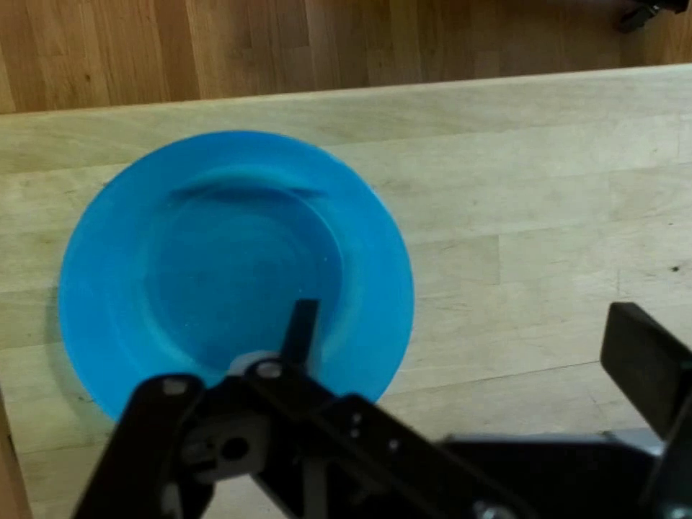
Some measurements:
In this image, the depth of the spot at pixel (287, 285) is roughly 23.1 centimetres.
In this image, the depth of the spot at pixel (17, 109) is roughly 103.7 centimetres.
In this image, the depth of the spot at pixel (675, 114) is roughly 24.0 centimetres.
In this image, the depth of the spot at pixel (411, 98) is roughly 22.4 centimetres.
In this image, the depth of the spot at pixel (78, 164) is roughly 21.4 centimetres.
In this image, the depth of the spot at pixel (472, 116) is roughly 22.9 centimetres.
